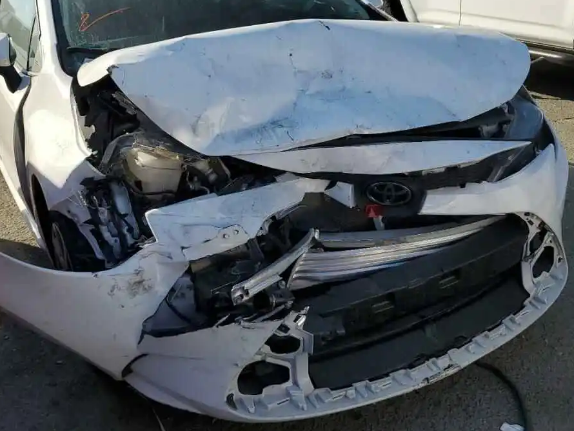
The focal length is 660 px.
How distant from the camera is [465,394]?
2.60 meters

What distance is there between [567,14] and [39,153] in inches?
163

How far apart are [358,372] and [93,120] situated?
1.39 metres

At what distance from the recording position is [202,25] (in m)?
3.19

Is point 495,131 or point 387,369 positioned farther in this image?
point 495,131

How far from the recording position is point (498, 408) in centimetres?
253

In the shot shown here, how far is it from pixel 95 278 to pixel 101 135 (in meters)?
0.73

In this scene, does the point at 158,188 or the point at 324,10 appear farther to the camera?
the point at 324,10

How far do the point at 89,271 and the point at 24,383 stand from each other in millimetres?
872

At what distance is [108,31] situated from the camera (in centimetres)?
303

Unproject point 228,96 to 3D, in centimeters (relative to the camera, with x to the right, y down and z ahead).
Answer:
(-21, -42, 233)

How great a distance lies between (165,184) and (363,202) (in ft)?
2.39

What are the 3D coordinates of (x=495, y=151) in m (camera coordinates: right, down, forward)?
(0.73, -0.22, 2.31)

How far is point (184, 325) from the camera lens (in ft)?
6.82

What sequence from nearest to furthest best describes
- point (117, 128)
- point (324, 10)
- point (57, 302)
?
1. point (57, 302)
2. point (117, 128)
3. point (324, 10)

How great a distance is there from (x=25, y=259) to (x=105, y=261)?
63.7 inches

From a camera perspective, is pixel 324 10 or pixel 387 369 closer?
pixel 387 369

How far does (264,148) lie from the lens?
7.15ft

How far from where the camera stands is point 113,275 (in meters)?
2.03

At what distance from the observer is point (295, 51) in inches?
98.7

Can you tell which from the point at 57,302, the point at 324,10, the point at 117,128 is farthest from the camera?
the point at 324,10

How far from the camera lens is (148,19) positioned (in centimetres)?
313

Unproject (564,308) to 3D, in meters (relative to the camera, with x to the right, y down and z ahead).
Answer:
(1.27, 0.42, 3.07)
